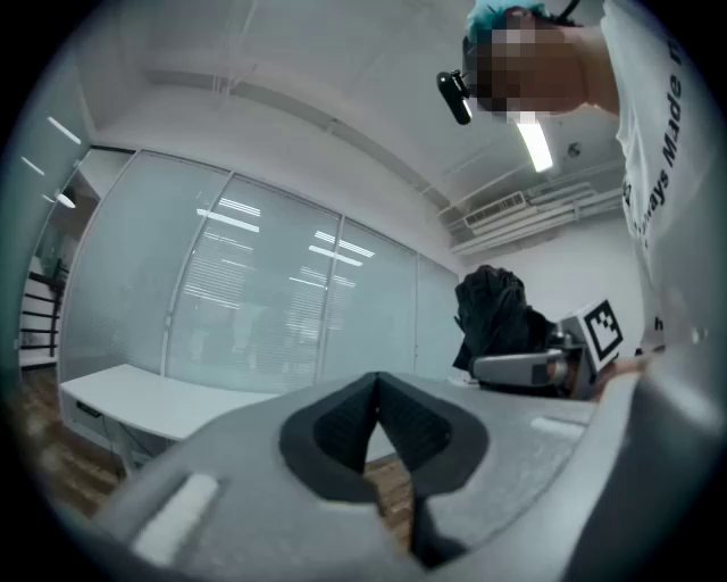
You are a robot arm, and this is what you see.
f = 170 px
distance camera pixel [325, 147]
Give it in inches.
Approx. 72.7 inches.

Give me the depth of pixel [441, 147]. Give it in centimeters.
Approx. 182.1 centimeters.

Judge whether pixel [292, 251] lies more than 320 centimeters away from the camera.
No.

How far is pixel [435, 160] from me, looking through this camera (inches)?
Approx. 79.6 inches.

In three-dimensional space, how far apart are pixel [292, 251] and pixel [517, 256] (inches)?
Approx. 146.7 inches.

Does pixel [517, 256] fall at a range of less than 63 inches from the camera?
No.

